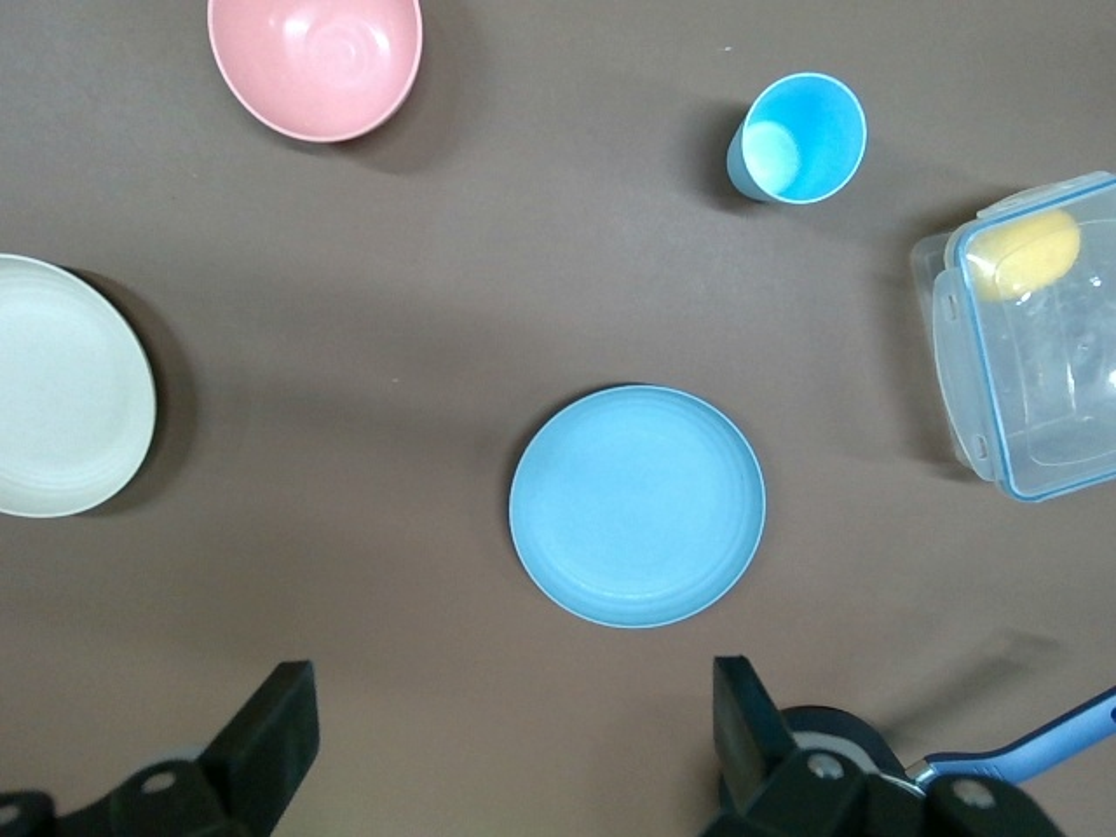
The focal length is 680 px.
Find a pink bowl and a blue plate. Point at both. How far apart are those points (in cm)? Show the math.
Pink bowl: at (319, 68), depth ≈ 46.6 cm
Blue plate: at (637, 489), depth ≈ 53.7 cm
Gap across the image ≈ 37.6 cm
Depth gap = 53.7 - 46.6 = 7.1 cm
Distance = √(gap across the image² + depth gap²) = √(37.6² + 7.1²) = 38.3 cm
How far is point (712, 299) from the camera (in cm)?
50.8
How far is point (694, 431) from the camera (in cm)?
52.6
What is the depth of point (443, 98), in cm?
47.7
